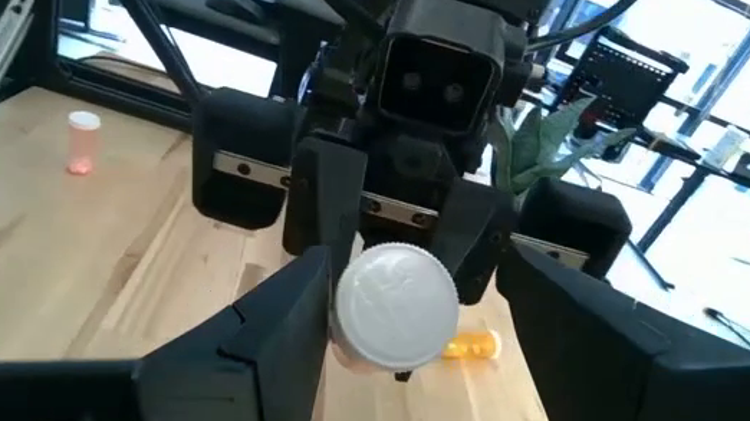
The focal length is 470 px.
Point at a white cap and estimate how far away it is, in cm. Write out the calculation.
Location: (395, 302)
Edge pixels: (342, 277), (453, 336)
Span in the image = sqrt((453 - 342)^2 + (336 - 277)^2) = 126 px
True span: about 2.6 cm
Depth = focal length * true span / span in the image = 470 * 2.6 / 126 = 9.7 cm
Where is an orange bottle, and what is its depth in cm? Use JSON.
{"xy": [476, 345], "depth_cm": 46.1}
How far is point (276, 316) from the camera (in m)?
0.070
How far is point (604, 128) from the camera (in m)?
2.417
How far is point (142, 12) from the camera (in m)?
0.560
